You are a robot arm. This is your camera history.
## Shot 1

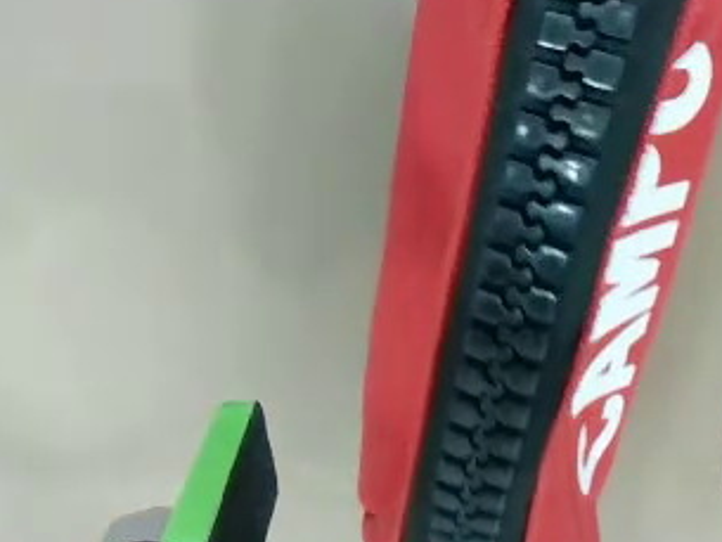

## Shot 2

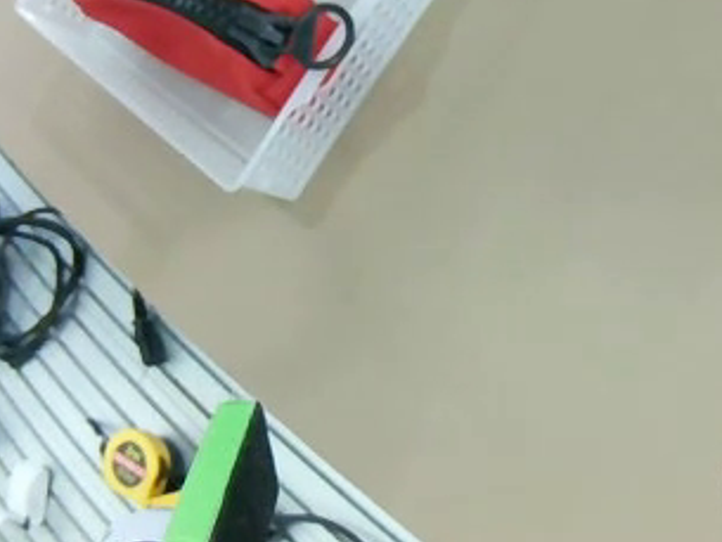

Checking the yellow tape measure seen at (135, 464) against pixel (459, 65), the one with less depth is pixel (459, 65).
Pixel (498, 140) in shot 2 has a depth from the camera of 50.5 cm.
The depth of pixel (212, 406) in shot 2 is 72.3 cm.
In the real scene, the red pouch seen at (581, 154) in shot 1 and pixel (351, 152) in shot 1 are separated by 12.9 cm, point to point.
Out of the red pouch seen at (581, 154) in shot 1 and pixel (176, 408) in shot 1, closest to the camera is the red pouch seen at (581, 154) in shot 1.
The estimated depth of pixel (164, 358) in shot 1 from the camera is 30.6 cm.
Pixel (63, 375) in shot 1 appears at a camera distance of 32.7 cm.
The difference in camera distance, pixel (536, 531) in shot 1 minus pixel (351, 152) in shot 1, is -6.9 cm.
